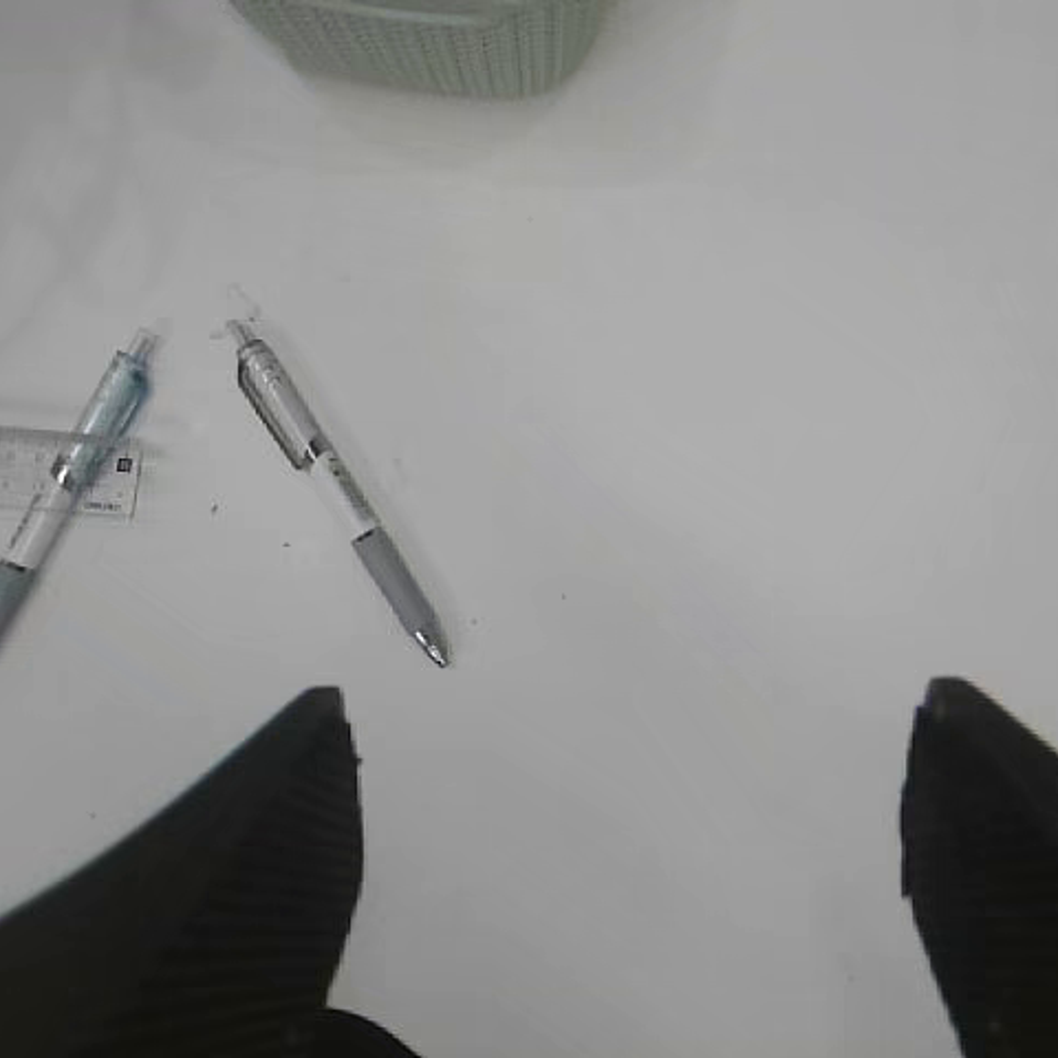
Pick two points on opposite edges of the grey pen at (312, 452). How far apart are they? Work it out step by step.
True size ≈ 15.0 cm
Opposite edges: (227, 325), (448, 657)
Apparent size = √((448 − 227)² + (657 − 325)²) = 399 px
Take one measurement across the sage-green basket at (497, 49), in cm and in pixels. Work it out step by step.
True size ≈ 11.1 cm
Opposite edges: (283, 48), (587, 48)
Apparent size = 587 − 283 = 304 px
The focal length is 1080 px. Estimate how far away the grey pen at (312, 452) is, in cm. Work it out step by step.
Depth = focal length × true size ÷ apparent size = 1080 × 15.0 ÷ 399 = 40.6 cm
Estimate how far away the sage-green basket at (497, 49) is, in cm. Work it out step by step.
Depth = focal length × true size ÷ apparent size = 1080 × 11.1 ÷ 304 = 39.4 cm
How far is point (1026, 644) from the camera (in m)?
0.402
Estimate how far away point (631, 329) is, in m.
0.413
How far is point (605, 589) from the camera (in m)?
0.400
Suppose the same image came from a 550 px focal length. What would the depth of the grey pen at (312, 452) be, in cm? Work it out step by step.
Depth = focal length × true size ÷ apparent size = 550 × 15.0 ÷ 399 = 20.7 cm
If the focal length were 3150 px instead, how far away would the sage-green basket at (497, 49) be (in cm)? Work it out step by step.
Depth = focal length × true size ÷ apparent size = 3150 × 11.1 ÷ 304 = 115.0 cm
